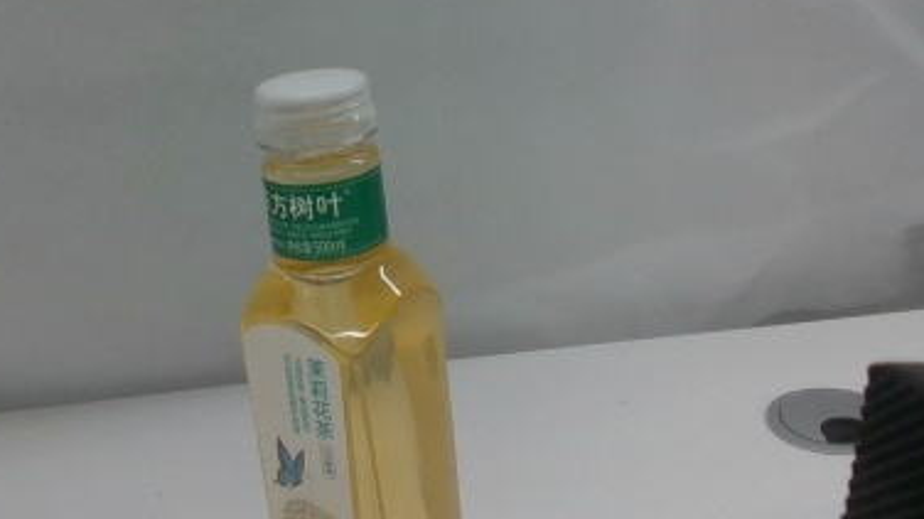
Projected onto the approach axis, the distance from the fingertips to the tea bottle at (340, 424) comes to 0.208 metres.
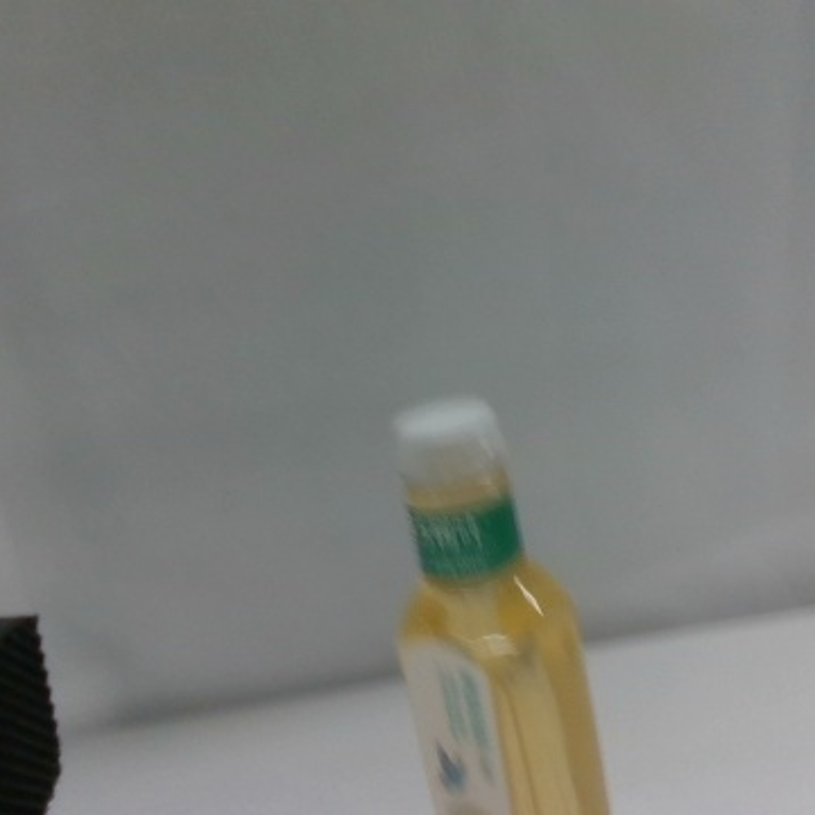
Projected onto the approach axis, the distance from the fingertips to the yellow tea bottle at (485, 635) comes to 0.213 metres.
